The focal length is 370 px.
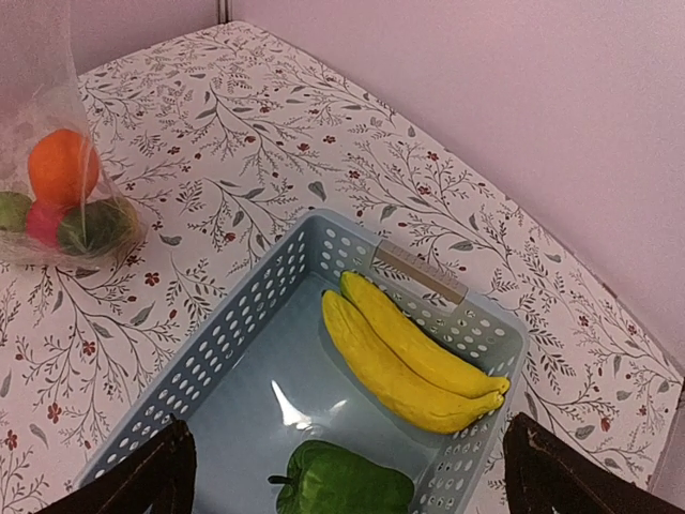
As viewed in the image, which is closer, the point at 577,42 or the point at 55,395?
the point at 55,395

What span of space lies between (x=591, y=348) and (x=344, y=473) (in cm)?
32.5

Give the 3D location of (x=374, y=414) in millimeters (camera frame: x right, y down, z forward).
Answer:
(25, 135, 288)

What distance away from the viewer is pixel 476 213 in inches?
17.31

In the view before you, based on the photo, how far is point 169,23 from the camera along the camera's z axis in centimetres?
65.8

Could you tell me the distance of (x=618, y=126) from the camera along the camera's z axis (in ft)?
1.037

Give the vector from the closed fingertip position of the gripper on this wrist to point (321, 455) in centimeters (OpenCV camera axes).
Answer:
(-1.6, 7.6, 11.5)

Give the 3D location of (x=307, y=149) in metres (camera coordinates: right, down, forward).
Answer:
(-0.048, -0.138, 0.465)

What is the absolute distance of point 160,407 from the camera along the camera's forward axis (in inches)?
8.38

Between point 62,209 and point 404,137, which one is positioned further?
point 404,137

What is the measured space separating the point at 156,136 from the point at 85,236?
238 mm

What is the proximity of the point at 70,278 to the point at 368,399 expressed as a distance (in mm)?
332

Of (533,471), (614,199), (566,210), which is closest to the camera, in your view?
(533,471)

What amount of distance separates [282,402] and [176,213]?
239 mm

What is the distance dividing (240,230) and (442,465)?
0.981 ft

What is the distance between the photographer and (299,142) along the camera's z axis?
47.1cm

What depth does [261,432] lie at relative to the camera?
0.268 metres

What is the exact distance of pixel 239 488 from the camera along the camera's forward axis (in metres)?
0.238

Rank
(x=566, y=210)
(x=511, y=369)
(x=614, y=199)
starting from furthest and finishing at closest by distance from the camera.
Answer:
(x=566, y=210) → (x=614, y=199) → (x=511, y=369)

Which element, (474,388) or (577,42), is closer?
(474,388)

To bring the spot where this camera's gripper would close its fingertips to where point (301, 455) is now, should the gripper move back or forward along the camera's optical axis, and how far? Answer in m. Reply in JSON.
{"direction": "forward", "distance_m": 0.128}

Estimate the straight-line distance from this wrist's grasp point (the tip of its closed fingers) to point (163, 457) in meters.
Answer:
0.051

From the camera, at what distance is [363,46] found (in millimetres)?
534

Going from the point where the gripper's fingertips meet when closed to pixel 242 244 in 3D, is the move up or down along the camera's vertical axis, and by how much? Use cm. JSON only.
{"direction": "up", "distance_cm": 6.3}

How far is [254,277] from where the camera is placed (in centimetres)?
25.8

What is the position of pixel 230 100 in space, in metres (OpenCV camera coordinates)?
(-0.177, -0.241, 0.516)

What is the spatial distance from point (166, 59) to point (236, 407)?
652 millimetres
